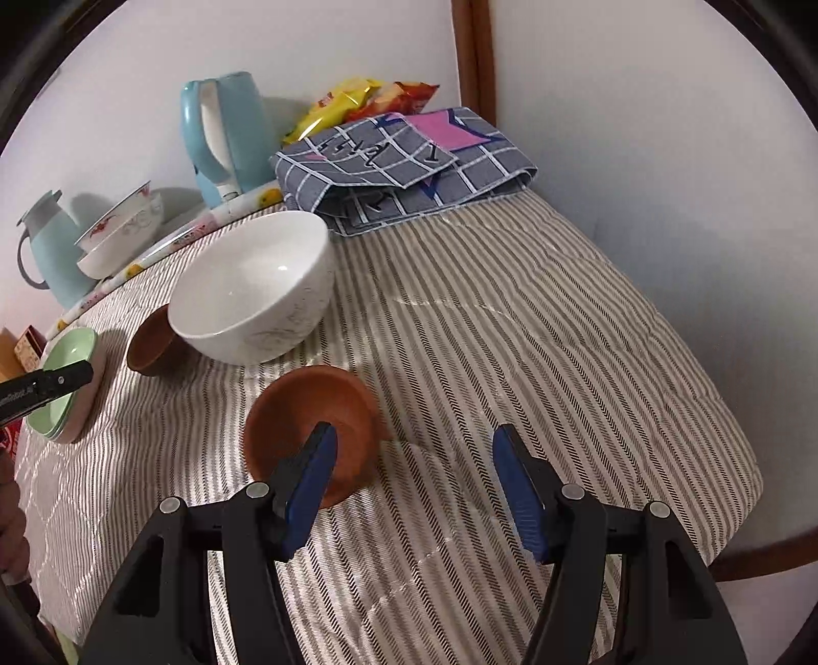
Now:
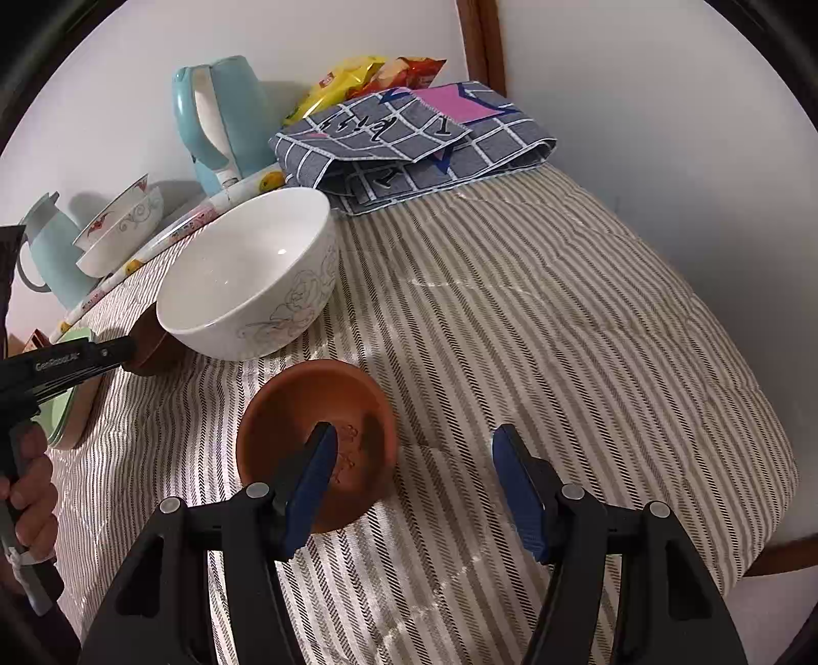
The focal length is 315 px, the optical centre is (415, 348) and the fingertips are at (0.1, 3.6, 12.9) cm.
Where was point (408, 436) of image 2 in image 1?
[391, 433]
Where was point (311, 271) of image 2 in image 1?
[311, 288]
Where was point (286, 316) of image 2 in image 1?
[288, 327]
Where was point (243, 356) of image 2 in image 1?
[245, 361]
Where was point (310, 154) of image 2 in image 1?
[309, 177]
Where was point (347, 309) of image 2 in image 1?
[340, 323]
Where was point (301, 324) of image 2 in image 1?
[300, 334]
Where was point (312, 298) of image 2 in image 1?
[310, 313]
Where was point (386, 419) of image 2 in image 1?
[372, 418]
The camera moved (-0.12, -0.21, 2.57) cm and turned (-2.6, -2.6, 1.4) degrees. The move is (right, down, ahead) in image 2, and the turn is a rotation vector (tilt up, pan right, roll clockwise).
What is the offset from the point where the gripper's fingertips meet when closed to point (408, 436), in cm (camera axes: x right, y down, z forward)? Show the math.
Same point in image 1: (391, 433)
Lens distortion: small
Without the rotation = (391, 433) rotated by (2.6, 2.6, -1.4) degrees = (407, 418)
Disparity in y = 418 − 436 = -18 px
Pixels from centre = 418 − 348 = 70 px
Depth = (focal length × move down − pixels from centre × move ahead) ÷ disparity = (315 × (-0.21) − 70 × 2.57) ÷ (-18) = (-66.15 − 179.9) ÷ (-18) = -246.05 ÷ (-18) = 13.7 cm
Right of the camera = (x − centre x) × depth ÷ focal length = (408 − 415) × 13.7 ÷ 315 = -0.3 cm
Down from the camera = (y − centre y) × depth ÷ focal length = (436 − 348) × 13.7 ÷ 315 = 3.8 cm
Offset = (right, down, depth) − fingertips = (-0.3, 3.8, 13.7) − (0.1, 3.6, 12.9) = (-0.4, 0.2, 0.8) cm
Would the fingertips close on that exact spot? maybe
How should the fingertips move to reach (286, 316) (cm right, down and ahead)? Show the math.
Same point in image 1: (288, 327)
Lens distortion: small
Without the rotation = (288, 327) rotated by (2.6, 2.6, -1.4) degrees = (303, 316)
Disparity in x = 303 − 286 = 17 px
Pixels from centre = 303 − 415 = -112 px
Depth = (focal length × move right − pixels from centre × move ahead) ÷ disparity = (315 × (-0.12) − (-112) × 2.57) ÷ 17 = (-37.8 − (-287.84)) ÷ 17 = 250.04 ÷ 17 = 14.7 cm
Right of the camera ≈ -6.4 cm
Down from the camera ≈ -1.6 cm
Offset = (right, down, depth) − fingertips = (-6.4, -1.6, 14.7) − (0.1, 3.6, 12.9) = (-6.5, -5.2, 1.8) cm
Would the fingertips close on that exact spot? no
